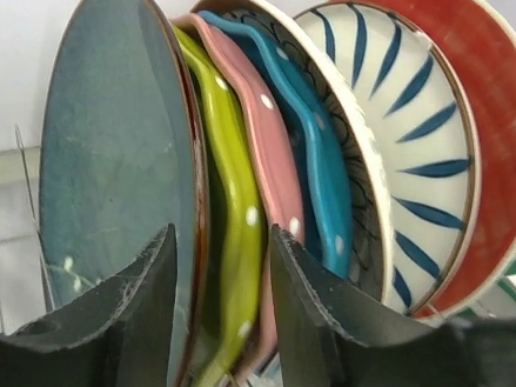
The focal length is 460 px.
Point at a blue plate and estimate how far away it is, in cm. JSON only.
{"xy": [321, 169], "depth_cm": 17.9}
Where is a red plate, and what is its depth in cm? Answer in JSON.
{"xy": [494, 66], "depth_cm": 23.1}
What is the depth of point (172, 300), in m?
0.134
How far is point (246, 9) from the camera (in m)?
0.213
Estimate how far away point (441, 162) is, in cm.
22.5
